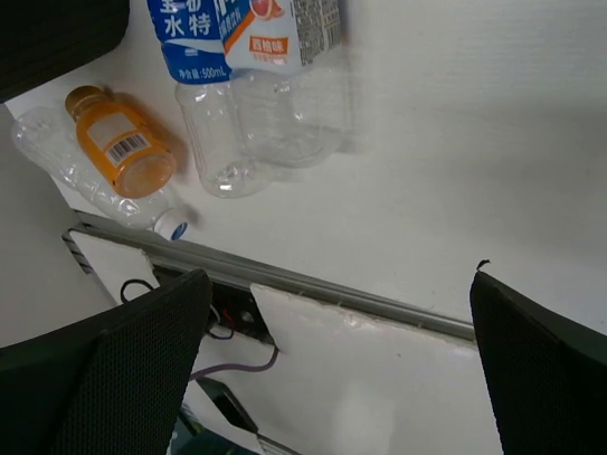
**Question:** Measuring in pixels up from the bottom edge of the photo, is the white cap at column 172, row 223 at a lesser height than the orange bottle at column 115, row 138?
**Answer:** yes

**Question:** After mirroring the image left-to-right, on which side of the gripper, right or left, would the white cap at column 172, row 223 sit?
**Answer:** right

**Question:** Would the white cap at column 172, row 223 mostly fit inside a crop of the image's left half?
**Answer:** yes

